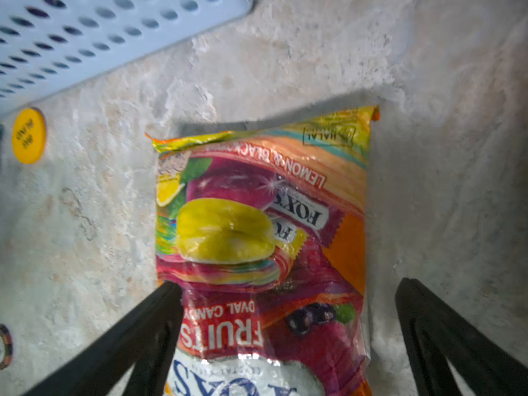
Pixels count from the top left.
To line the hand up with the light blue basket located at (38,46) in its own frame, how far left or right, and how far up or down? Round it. Left by 16 cm and up by 10 cm.
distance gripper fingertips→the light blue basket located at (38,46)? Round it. 21 cm.
